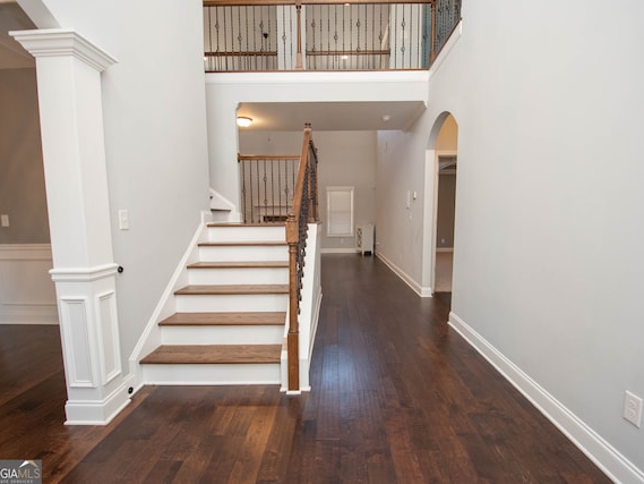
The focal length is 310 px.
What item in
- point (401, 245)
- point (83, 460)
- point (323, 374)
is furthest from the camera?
point (401, 245)

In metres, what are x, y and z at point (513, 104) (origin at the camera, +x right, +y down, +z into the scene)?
(1.31, -0.93, 2.06)

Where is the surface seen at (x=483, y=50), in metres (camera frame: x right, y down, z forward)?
(1.31, -1.54, 2.44)

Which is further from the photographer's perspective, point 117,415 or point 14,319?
point 14,319

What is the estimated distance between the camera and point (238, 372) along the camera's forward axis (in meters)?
2.15

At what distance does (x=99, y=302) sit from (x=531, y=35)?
118 inches

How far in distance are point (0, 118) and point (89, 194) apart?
2.65 m

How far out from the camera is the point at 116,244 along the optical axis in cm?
193

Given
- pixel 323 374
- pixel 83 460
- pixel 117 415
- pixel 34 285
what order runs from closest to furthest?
pixel 83 460, pixel 117 415, pixel 323 374, pixel 34 285

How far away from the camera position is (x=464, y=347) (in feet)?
8.73

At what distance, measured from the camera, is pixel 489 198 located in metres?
2.41

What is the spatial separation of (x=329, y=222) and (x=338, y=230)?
0.35 meters

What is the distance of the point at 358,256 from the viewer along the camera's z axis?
8268 millimetres

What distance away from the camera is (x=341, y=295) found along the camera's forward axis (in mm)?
4395

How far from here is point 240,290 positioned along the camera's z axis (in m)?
2.60

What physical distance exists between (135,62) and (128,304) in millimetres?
1608

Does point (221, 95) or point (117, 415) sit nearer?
point (117, 415)

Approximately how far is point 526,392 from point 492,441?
22.5 inches

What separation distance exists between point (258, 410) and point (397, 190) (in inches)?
187

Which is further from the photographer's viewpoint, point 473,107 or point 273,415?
point 473,107

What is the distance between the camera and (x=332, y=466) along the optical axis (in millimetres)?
1440

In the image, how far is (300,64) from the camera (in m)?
4.20

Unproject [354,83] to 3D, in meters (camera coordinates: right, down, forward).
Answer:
(0.45, -2.12, 4.11)
